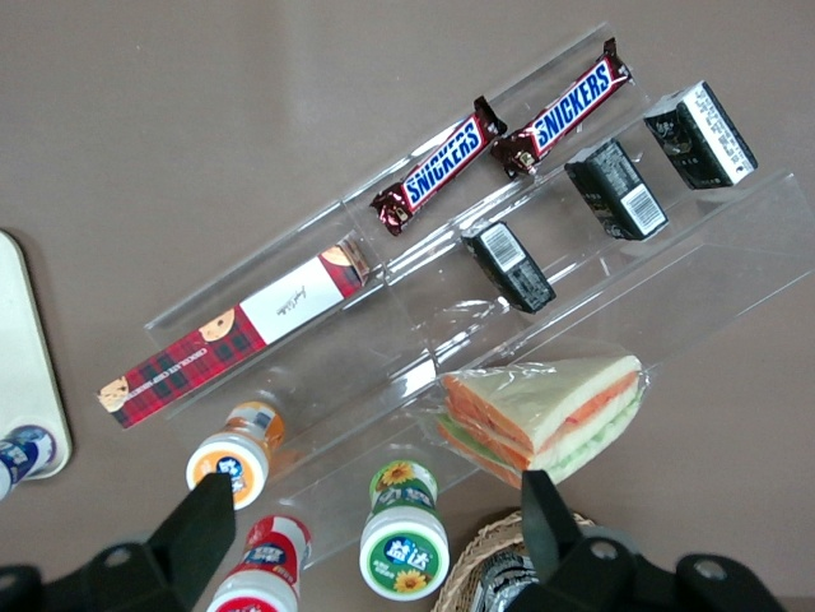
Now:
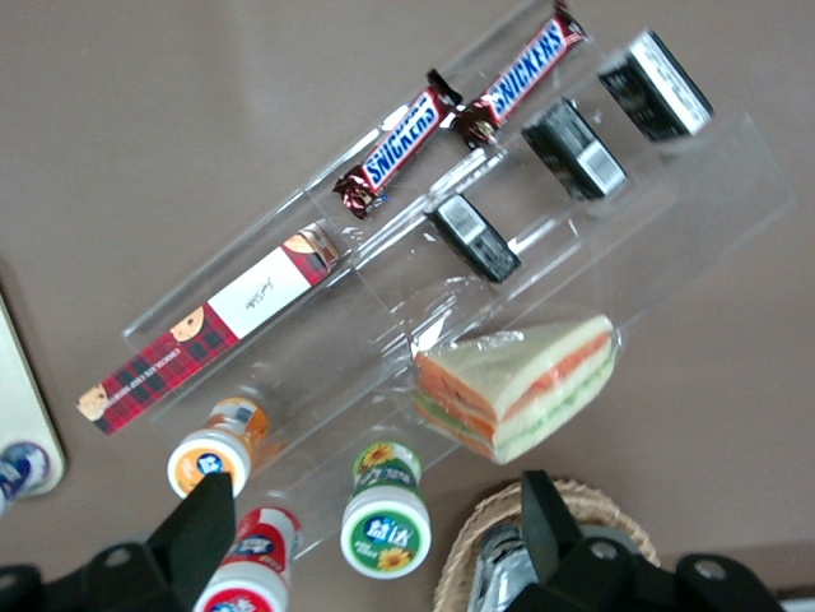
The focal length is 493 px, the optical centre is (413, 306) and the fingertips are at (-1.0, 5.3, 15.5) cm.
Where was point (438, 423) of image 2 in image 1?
[463, 448]
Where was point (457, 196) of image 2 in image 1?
[500, 225]
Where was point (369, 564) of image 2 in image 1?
[386, 584]
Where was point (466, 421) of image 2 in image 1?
[498, 450]
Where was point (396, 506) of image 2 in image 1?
[418, 528]
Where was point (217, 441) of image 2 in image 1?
[238, 445]
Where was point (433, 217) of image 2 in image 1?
[473, 242]
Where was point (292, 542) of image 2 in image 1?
[302, 553]
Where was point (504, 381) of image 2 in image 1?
[541, 413]
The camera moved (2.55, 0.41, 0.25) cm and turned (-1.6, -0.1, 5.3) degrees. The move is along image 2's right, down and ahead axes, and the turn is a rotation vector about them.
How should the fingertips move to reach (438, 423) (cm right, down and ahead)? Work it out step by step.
Match in image 1: (463, 448)
Lens distortion: small
Without the rotation = (463, 448) rotated by (1.6, 0.1, -5.3) degrees = (476, 428)
Disparity in x = 476 - 438 = 38 px
Pixels from centre = 476 - 413 = 63 px
Depth = (focal length · move right - pixels from centre · move ahead) / disparity = (493 · 2.55 - 63 · 0.25) / 38 = (1257.15 - 15.75) / 38 = 1241.4 / 38 = 32.7 cm
Right of the camera = (x - centre x) · depth / focal length = (438 - 413) · 32.7 / 493 = 1.7 cm
Down from the camera = (y - centre y) · depth / focal length = (423 - 306) · 32.7 / 493 = 7.8 cm
Offset = (right, down, depth) - fingertips = (1.7, 7.8, 32.7) - (-1.0, 5.3, 15.5) = (2.7, 2.5, 17.2) cm
If I closed now, would that point be between the fingertips? no
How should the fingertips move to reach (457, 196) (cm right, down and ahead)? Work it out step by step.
Match in image 1: (500, 225)
Lens distortion: small
Without the rotation = (500, 225) rotated by (1.6, 0.1, -5.3) degrees = (493, 203)
Disparity in x = 493 - 457 = 36 px
Pixels from centre = 493 - 413 = 80 px
Depth = (focal length · move right - pixels from centre · move ahead) / disparity = (493 · 2.55 - 80 · 0.25) / 36 = (1257.15 - 20) / 36 = 1237.15 / 36 = 34.4 cm
Right of the camera = (x - centre x) · depth / focal length = (457 - 413) · 34.4 / 493 = 3.1 cm
Down from the camera = (y - centre y) · depth / focal length = (196 - 306) · 34.4 / 493 = -7.7 cm
Offset = (right, down, depth) - fingertips = (3.1, -7.7, 34.4) - (-1.0, 5.3, 15.5) = (4.1, -13.0, 18.9) cm
If I closed now, would that point be between the fingertips? no
